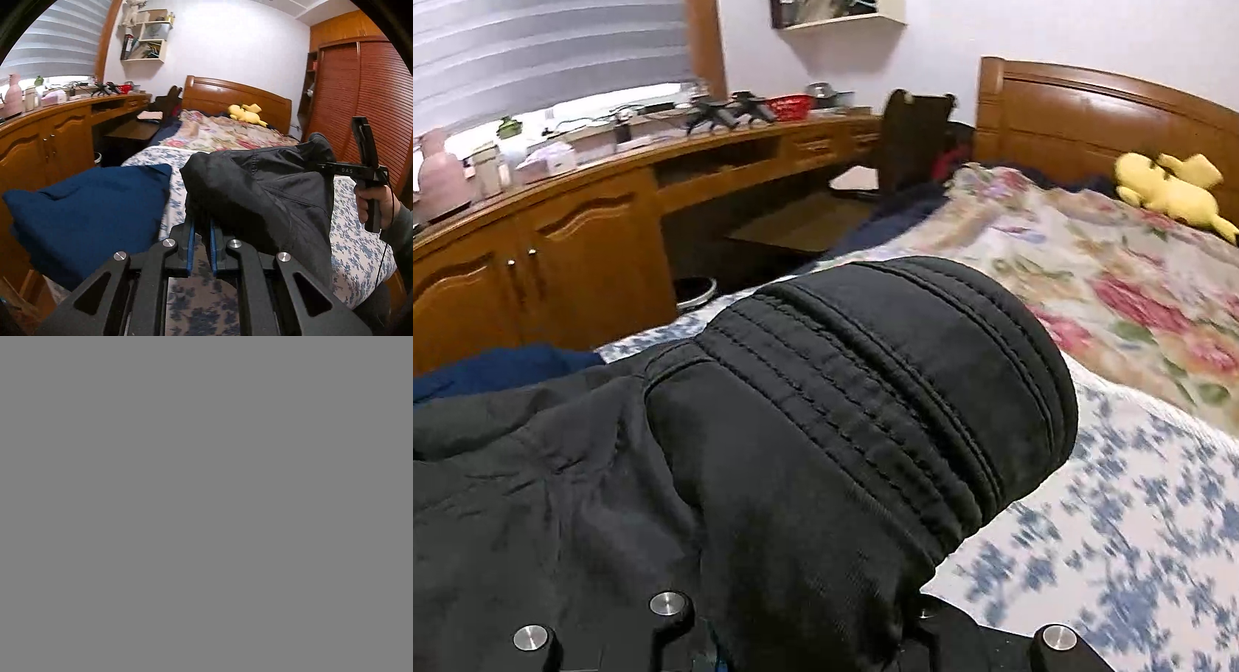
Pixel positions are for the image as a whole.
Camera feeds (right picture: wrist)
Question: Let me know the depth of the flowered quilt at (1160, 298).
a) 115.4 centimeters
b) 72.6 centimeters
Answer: b

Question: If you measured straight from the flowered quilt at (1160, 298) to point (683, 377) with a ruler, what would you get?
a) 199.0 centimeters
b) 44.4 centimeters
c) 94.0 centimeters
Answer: c

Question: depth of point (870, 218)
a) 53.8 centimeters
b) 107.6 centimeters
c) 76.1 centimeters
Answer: b

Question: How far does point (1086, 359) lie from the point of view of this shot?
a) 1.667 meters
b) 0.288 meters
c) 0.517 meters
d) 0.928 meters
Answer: c

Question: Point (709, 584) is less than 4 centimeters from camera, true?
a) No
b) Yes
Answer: a

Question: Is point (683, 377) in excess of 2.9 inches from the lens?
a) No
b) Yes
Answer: b

